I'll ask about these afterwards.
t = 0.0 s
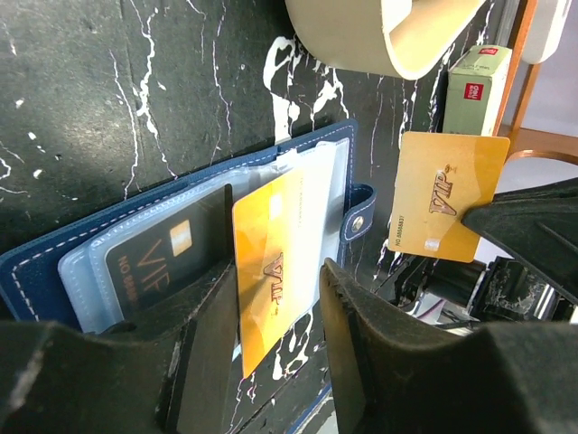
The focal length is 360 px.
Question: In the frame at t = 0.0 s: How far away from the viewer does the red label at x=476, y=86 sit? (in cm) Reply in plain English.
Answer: The camera is separated from the red label at x=476, y=86 by 27.2 cm.

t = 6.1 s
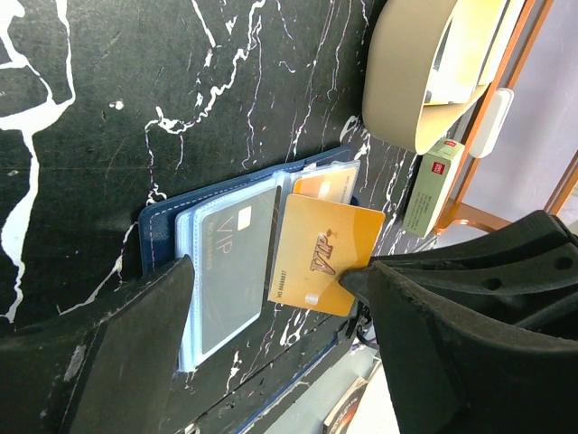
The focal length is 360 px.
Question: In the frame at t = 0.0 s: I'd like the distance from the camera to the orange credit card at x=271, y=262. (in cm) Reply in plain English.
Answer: The orange credit card at x=271, y=262 lies at roughly 15.1 cm from the camera.

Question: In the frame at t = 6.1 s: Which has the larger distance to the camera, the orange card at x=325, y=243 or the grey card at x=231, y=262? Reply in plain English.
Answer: Ranking the orange card at x=325, y=243 and the grey card at x=231, y=262 by depth, the farther comes out as the orange card.

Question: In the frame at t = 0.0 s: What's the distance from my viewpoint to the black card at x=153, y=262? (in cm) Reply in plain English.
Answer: The depth of the black card at x=153, y=262 is 11.1 cm.

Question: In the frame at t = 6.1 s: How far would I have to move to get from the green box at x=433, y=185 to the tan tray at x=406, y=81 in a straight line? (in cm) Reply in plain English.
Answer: Between the green box at x=433, y=185 and the tan tray at x=406, y=81, the distance is 24.4 cm.

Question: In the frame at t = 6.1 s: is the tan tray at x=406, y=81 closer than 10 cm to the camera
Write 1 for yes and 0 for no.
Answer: 0

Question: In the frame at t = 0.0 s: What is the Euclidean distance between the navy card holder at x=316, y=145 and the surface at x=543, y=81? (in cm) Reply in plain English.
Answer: The estimated distance from the surface at x=543, y=81 to the navy card holder at x=316, y=145 is 54.1 cm.

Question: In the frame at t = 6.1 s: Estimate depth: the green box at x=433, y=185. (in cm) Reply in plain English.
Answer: The range from the camera to the green box at x=433, y=185 is 41.2 cm.

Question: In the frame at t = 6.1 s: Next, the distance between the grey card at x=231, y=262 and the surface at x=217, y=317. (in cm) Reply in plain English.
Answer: From the grey card at x=231, y=262 to the surface at x=217, y=317 it is 3.2 cm.

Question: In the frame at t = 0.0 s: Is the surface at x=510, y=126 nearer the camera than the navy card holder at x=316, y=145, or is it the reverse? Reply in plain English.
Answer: Checking the surface at x=510, y=126 against the navy card holder at x=316, y=145, the one with less depth is the navy card holder at x=316, y=145.

